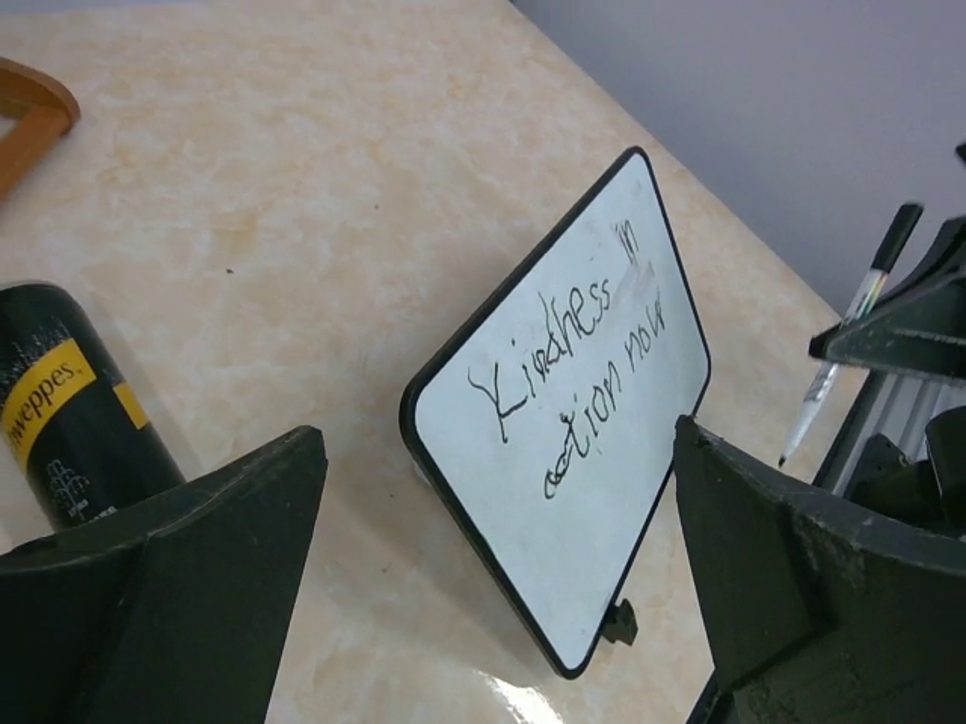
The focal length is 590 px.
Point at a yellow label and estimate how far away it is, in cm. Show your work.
Pixel: (62, 373)
Edges: (18, 382), (55, 411)
Apparent size = √((55 − 18)² + (411 − 382)²) = 47 px
Physical size ≈ 2.3 cm
Depth = focal length × physical size ÷ apparent size = 590 × 2.3 ÷ 47 = 28.9 cm
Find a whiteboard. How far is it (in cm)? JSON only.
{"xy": [541, 414], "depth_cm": 30.9}
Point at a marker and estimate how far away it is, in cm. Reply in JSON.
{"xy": [907, 217], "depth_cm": 33.5}
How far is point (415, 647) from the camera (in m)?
0.328
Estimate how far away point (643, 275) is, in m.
0.413
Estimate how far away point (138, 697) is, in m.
0.075
